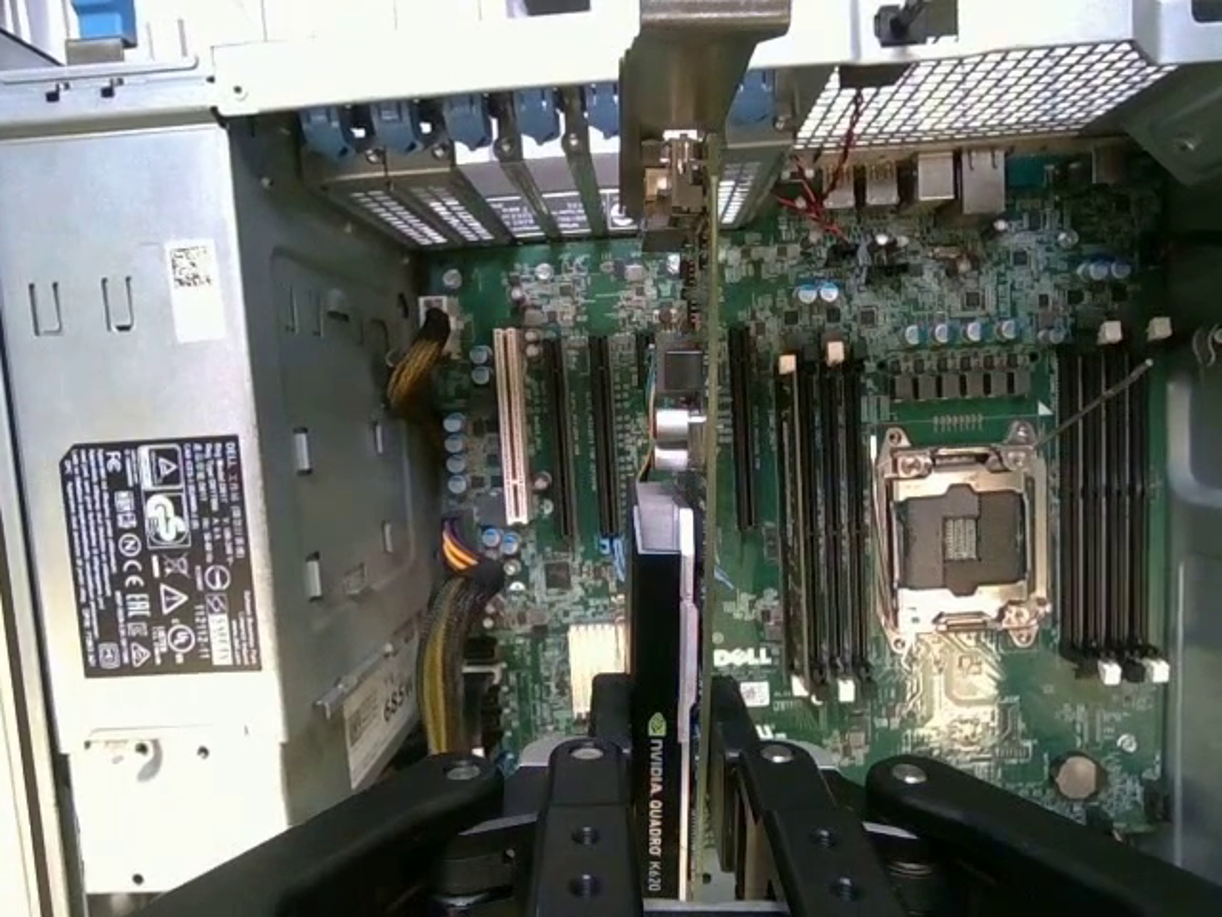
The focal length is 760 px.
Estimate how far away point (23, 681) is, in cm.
20.6
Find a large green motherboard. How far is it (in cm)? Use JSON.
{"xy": [951, 306], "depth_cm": 32.6}
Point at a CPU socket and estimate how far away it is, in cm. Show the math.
Location: (961, 511)
Edges: (959, 446), (967, 630)
Size in pixels = sqrt((967 - 959)^2 + (630 - 446)^2) = 184 px
Real size: about 8.3 cm
Distance = focal length * real size / size in pixels = 760 * 8.3 / 184 = 34.3 cm
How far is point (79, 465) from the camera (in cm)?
20.1
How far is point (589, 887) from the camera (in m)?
0.076
